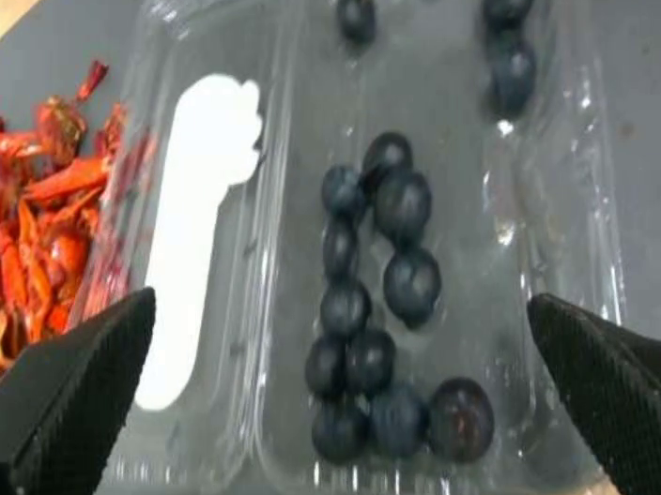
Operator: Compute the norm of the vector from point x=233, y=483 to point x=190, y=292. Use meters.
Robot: 0.07 metres
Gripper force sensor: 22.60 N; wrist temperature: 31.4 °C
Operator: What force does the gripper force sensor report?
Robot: The gripper force sensor reports a force of 22.60 N.
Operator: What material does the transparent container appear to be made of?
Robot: Clear plastic
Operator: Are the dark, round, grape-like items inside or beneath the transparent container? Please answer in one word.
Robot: Inside
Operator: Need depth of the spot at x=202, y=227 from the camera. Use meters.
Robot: 0.22 metres
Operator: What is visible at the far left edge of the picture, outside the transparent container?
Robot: It is a pile of reddish-orange pieces that appear to be crayfish or similar shellfish.
